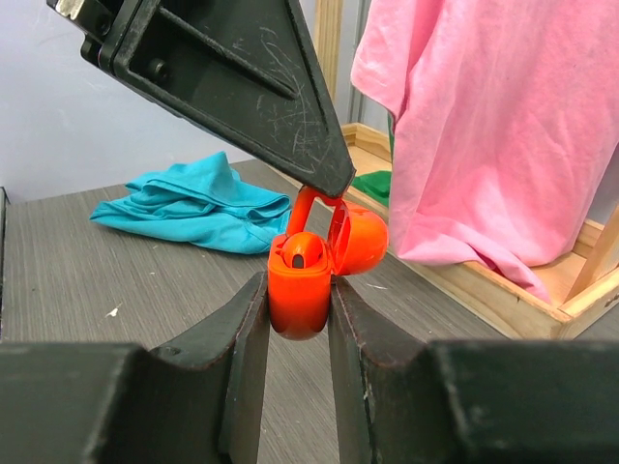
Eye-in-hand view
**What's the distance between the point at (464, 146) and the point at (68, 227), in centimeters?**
53.1

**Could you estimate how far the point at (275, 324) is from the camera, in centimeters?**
12.3

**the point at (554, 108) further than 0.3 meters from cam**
yep

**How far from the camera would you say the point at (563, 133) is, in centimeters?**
41.7

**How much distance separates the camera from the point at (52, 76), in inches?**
22.6

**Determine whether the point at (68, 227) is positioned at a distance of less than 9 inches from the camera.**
nope

